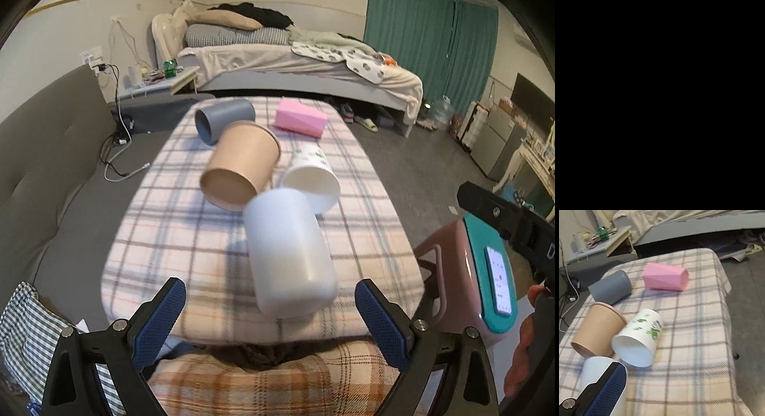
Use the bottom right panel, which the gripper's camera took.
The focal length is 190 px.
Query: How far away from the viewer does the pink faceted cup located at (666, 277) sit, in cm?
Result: 41.8
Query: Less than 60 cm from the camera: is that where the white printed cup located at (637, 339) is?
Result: yep
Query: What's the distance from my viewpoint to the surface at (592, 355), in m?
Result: 0.304
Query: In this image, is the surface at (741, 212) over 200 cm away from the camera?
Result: nope
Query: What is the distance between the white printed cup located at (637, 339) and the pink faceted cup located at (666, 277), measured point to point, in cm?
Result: 19.8
